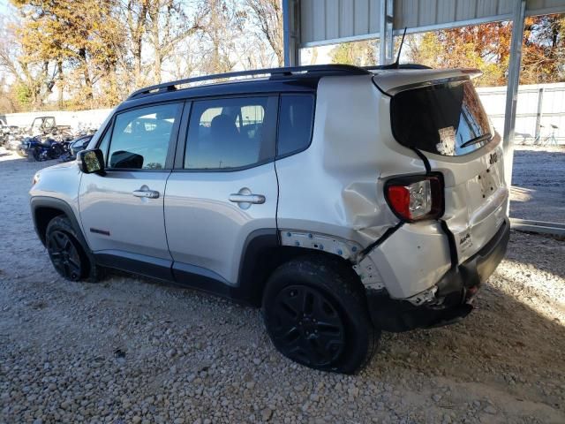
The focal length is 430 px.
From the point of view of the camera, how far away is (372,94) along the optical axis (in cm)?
234

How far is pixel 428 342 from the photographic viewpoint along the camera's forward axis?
9.97 ft

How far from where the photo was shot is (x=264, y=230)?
2.65 m

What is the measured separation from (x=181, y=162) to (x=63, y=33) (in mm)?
27326

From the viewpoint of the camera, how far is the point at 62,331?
3461mm

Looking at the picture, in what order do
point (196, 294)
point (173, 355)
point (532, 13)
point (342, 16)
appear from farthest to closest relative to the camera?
point (342, 16)
point (532, 13)
point (196, 294)
point (173, 355)

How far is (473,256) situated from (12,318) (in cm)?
376

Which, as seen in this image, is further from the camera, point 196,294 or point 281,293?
point 196,294

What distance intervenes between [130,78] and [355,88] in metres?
26.5

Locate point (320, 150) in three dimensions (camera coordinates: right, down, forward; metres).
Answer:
(0.22, -0.35, 2.45)

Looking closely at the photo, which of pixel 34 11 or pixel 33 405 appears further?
pixel 34 11

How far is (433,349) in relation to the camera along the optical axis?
2951 millimetres

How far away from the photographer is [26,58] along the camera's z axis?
26.2 m

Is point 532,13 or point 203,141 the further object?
point 532,13

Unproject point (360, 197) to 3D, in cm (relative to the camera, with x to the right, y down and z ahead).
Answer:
(42, -8, 229)

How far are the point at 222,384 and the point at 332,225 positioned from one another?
1273 millimetres

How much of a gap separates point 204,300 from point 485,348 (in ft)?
7.65

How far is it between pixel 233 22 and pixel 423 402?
23.4 meters

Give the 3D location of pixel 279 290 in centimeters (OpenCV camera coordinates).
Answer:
(-2, 51, 277)

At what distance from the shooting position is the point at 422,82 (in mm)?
2451

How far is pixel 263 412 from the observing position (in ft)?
8.08

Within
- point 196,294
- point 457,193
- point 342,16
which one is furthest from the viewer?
point 342,16

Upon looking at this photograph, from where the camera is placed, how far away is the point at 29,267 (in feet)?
16.3
